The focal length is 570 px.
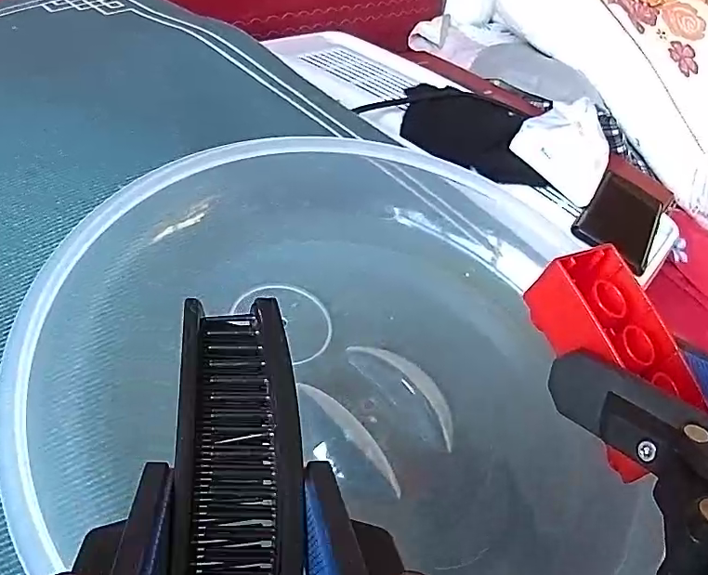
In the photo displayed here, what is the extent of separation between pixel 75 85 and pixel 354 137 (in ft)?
0.575

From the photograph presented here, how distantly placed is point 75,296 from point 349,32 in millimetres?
874

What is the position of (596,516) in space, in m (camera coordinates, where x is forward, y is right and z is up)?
(0.174, 0.088, -0.075)

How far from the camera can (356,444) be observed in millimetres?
178

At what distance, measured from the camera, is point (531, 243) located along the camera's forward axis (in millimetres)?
234

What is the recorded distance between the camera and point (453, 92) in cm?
61.8

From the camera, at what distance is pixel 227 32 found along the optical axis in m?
0.392

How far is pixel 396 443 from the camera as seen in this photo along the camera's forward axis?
0.595 ft

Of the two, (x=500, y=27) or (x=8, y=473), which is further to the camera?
(x=500, y=27)

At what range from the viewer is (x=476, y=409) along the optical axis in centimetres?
20.0

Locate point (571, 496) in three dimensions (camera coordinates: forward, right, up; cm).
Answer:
(18.2, 8.0, -7.0)

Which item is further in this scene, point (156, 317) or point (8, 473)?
point (156, 317)

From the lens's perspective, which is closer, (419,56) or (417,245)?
(417,245)

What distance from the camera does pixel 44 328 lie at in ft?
0.471

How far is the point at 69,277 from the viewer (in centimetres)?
15.8

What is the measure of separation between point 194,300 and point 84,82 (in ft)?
0.843

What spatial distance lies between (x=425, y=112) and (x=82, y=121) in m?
0.381

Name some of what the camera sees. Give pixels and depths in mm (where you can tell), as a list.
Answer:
- black folding comb [237, 485]: 104 mm
- brick [613, 318]: 148 mm
- clear plastic bowl [93, 308]
